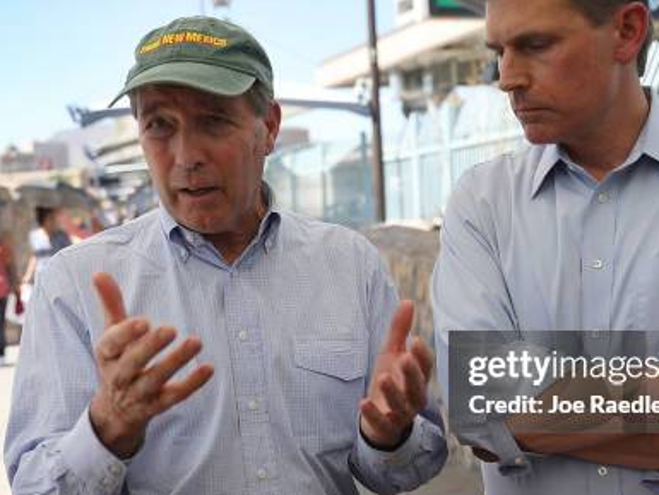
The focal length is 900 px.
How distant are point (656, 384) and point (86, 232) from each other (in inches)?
548

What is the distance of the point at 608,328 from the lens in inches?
57.6

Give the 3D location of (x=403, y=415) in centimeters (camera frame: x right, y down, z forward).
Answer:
(11, 26, 140)

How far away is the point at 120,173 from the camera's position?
82.2 feet

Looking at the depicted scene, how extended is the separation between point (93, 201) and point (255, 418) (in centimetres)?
2077

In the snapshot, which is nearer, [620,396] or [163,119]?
[620,396]

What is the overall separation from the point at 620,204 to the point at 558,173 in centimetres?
12

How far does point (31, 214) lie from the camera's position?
43.6 feet

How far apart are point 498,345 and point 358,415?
0.39 metres

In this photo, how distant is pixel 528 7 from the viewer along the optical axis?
1507 mm

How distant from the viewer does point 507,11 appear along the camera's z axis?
1526mm

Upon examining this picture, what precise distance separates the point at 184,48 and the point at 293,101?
11.3m

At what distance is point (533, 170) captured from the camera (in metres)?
1.63

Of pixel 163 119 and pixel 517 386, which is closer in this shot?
pixel 517 386

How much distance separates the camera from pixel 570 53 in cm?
151

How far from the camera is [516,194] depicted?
1.61m

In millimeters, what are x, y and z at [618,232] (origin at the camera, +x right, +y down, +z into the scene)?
(486, -26, 1505)

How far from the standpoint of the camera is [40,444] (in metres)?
1.47

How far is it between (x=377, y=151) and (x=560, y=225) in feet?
38.3

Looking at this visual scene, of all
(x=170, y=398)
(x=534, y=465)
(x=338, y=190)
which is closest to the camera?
(x=170, y=398)

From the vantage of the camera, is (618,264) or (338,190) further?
(338,190)

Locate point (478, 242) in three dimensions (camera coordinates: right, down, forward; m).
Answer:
(0.27, -0.01, 1.62)

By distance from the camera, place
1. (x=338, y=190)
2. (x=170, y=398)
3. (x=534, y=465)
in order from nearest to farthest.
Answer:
(x=170, y=398)
(x=534, y=465)
(x=338, y=190)
